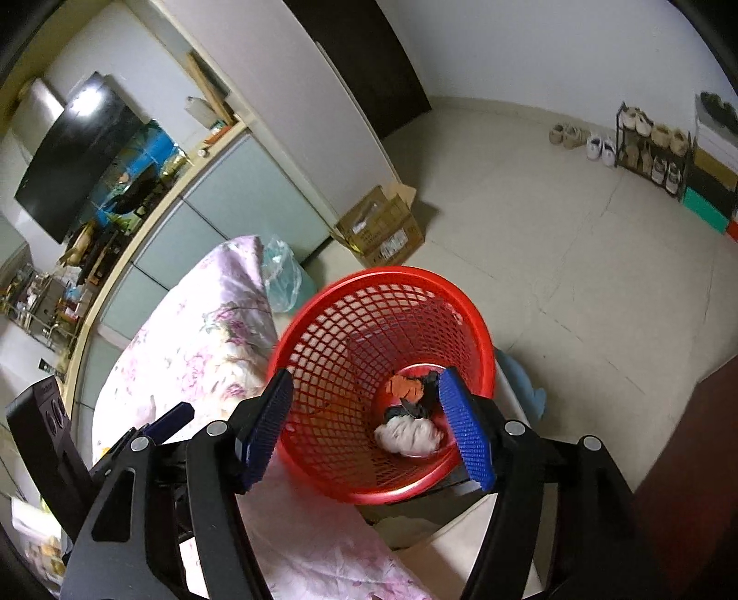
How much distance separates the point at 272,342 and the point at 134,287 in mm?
1077

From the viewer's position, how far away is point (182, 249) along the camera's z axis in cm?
100.8

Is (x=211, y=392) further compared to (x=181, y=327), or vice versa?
(x=181, y=327)

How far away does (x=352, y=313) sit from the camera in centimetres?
30.3

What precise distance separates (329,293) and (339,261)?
1.08 meters

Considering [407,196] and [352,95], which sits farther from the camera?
[407,196]

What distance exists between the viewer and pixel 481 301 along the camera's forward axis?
90.5cm

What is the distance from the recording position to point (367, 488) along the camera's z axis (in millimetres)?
173

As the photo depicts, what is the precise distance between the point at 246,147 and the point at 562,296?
50.48 inches

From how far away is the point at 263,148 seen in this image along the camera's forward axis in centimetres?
98.1

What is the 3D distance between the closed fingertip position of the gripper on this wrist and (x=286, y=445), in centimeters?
14.1

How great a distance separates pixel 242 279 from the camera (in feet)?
1.36

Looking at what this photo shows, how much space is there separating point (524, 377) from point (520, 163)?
3.777 ft

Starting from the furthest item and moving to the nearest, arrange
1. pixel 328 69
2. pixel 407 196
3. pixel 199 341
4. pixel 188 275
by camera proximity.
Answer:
pixel 407 196 > pixel 328 69 > pixel 188 275 > pixel 199 341

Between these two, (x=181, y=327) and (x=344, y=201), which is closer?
(x=181, y=327)

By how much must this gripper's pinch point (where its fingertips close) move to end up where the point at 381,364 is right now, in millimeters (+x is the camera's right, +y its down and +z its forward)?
(18, 43, 232)

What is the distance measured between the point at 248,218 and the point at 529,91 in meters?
1.72

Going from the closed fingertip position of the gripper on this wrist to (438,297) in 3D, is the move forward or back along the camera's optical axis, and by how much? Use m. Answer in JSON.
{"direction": "forward", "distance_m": 0.111}

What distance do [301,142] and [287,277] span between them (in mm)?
531

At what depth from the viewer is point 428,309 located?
0.888 ft

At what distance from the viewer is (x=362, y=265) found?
1237 millimetres

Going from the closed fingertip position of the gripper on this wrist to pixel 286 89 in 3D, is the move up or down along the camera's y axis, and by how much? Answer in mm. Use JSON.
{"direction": "up", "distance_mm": 706}

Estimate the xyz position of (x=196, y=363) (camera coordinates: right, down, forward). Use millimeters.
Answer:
(-212, 75, 305)

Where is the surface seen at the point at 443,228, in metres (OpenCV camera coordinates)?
(0.327, -0.317, 1.146)

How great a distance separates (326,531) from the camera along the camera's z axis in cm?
17.2

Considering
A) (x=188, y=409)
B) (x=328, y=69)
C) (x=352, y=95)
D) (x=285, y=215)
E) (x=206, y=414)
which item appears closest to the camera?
(x=188, y=409)

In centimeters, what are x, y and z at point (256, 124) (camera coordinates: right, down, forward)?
(-37.2, -60.5, 77.1)
